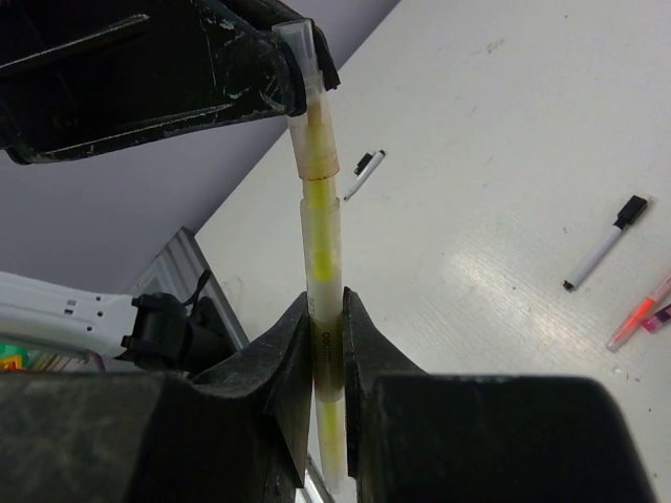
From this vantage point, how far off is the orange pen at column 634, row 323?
Looking through the camera, the orange pen at column 634, row 323 is about 337 mm away.
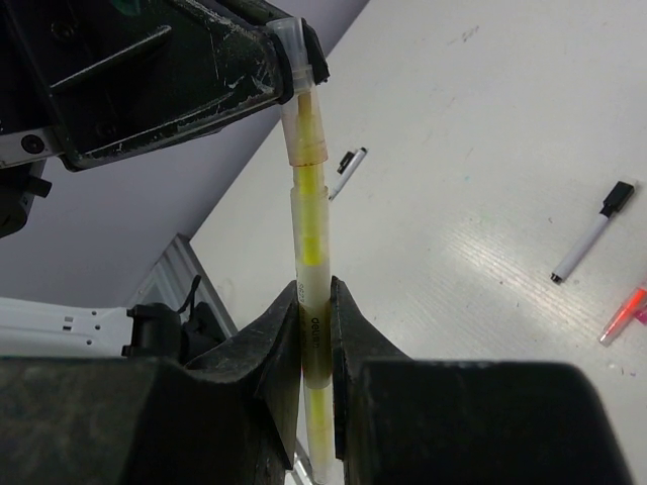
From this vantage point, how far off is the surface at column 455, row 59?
Looking through the camera, the surface at column 455, row 59 is about 526 mm away.
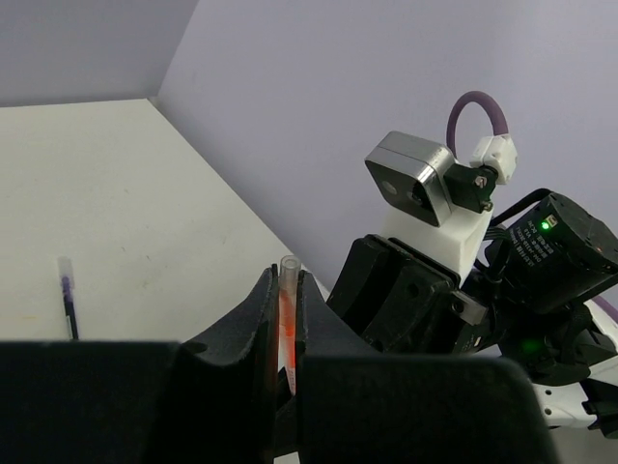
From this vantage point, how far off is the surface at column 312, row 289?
Looking through the camera, the surface at column 312, row 289 is about 120 mm away.
